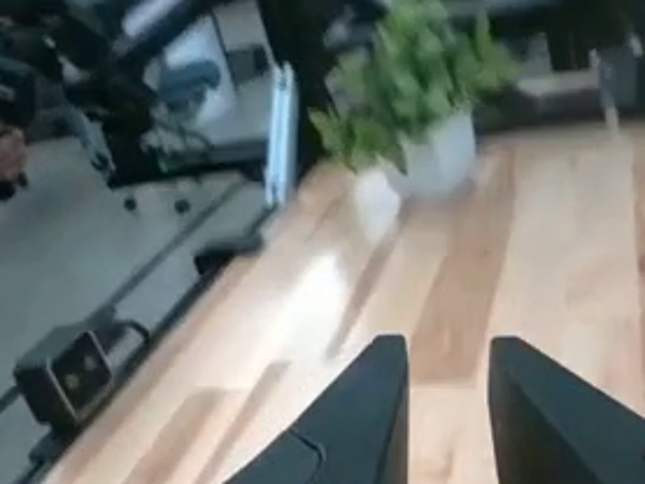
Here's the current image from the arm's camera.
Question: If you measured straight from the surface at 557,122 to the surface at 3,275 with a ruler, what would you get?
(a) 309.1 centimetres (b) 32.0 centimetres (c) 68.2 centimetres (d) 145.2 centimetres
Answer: a

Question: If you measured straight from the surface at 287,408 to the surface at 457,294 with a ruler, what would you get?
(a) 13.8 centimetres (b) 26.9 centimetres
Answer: a

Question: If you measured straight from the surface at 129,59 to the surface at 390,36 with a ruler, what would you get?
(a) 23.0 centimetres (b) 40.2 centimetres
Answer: b

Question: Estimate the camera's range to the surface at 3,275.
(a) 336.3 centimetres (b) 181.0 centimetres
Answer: a

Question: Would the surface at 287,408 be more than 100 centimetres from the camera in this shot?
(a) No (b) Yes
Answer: a

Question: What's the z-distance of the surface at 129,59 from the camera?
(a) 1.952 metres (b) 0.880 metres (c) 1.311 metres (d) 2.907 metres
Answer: b

